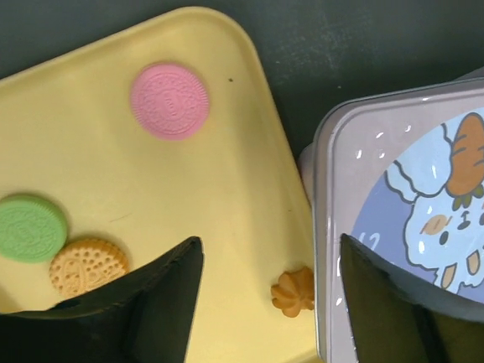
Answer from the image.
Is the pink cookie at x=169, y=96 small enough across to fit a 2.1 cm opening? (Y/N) N
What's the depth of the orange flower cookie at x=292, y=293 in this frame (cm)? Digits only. 26.1
